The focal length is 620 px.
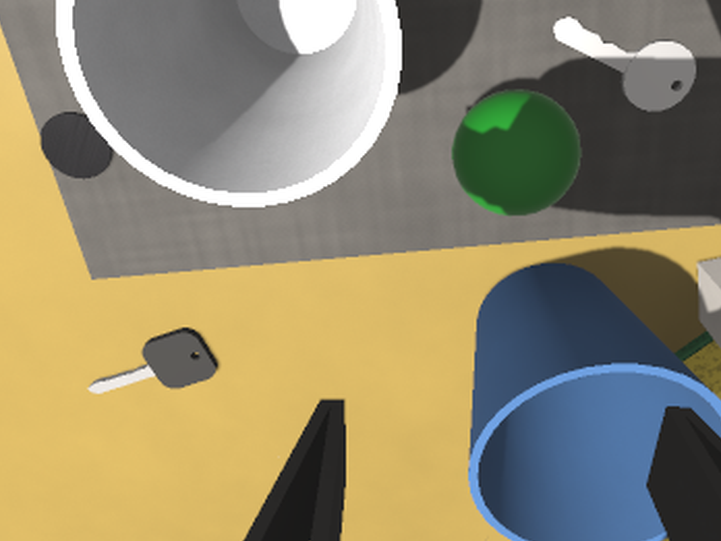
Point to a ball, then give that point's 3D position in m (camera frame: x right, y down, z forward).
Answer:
(516, 152), at (0.048, -0.037, 0.186)

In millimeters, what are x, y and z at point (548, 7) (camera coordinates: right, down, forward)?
(64, -90, 201)

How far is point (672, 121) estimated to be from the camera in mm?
220

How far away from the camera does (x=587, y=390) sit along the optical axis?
26.6cm

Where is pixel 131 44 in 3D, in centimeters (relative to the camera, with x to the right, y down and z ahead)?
(-5.1, -5.1, 13.9)

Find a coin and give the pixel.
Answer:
(75, 146)

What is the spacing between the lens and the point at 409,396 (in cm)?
29.4

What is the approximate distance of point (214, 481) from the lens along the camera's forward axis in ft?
1.074

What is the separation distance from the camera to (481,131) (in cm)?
19.1

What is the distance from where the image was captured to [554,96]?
8.55 inches

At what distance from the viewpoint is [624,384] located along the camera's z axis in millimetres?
252

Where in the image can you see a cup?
[228, 32]

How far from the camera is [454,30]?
0.207 meters

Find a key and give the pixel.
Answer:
(637,67)
